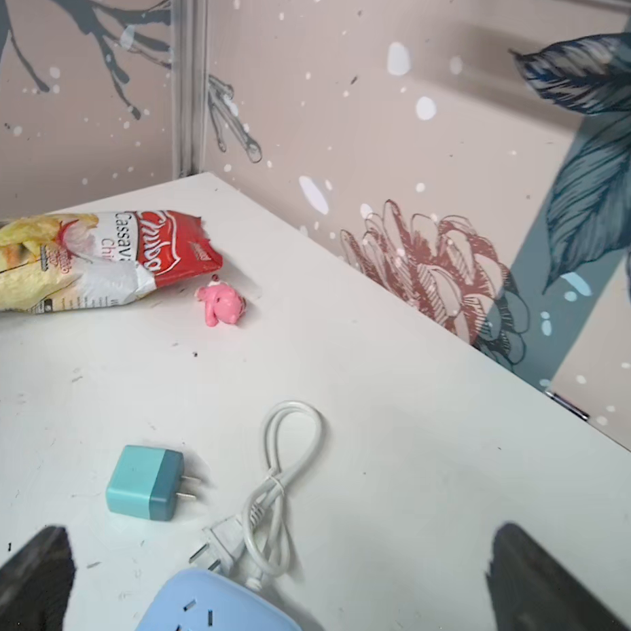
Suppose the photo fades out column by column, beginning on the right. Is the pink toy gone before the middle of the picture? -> no
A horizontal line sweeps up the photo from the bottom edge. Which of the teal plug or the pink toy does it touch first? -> the teal plug
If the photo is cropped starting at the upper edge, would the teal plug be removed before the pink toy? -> no
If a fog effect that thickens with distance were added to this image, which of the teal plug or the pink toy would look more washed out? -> the pink toy
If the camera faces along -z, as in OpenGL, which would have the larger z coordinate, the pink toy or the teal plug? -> the teal plug
